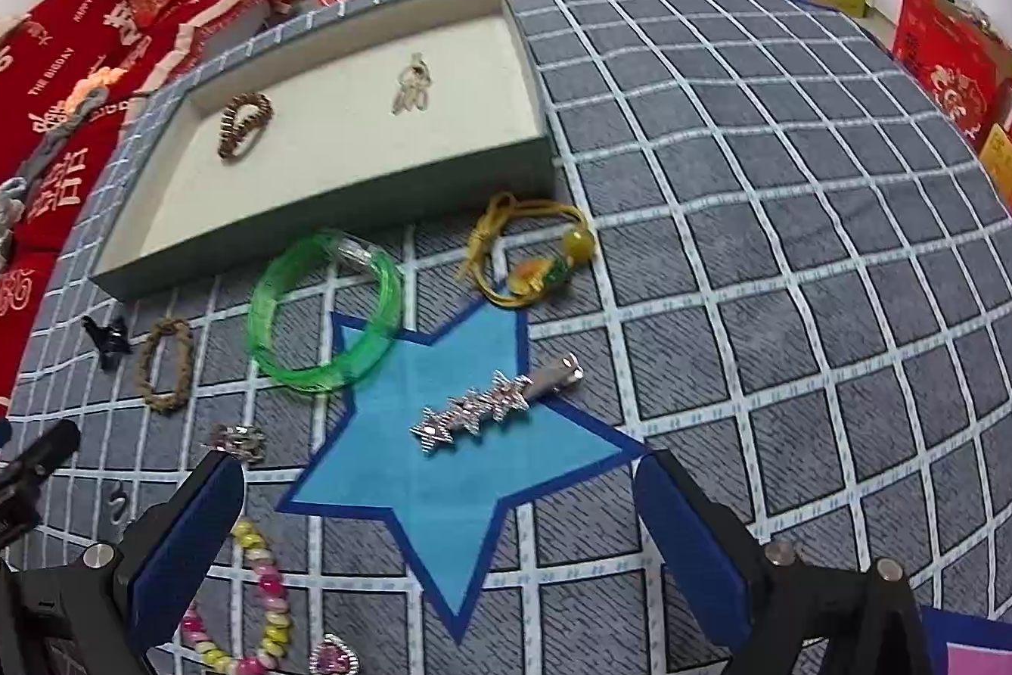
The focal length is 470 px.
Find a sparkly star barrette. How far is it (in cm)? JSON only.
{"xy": [464, 412], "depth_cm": 15.7}
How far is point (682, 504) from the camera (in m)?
0.081
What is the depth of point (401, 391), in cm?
17.6
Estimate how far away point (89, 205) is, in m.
0.388
